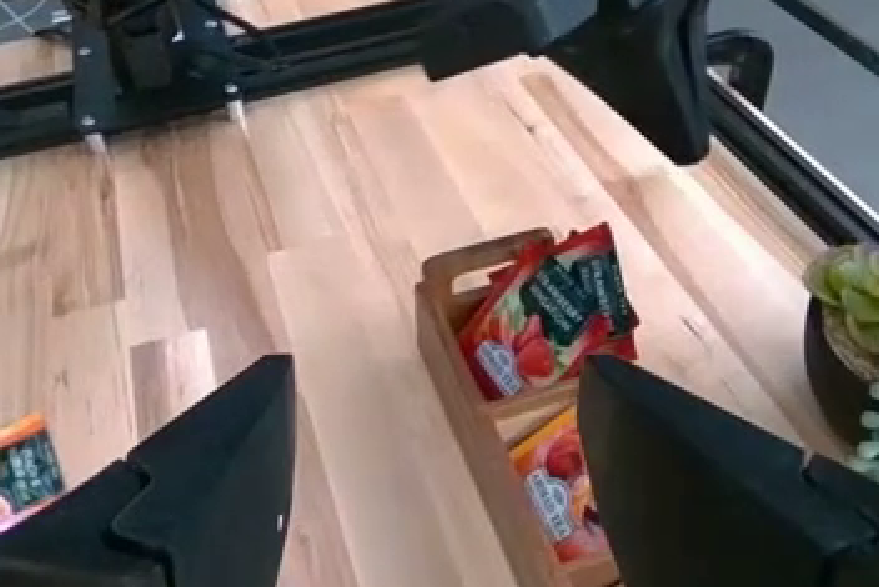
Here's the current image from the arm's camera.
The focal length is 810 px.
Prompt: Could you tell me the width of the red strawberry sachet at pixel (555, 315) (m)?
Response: 0.077 m

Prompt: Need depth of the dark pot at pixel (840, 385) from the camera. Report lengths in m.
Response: 0.351 m

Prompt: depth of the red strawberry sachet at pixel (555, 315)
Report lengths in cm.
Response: 36.6 cm

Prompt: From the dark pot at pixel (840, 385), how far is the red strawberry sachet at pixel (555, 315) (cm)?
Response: 12.6 cm

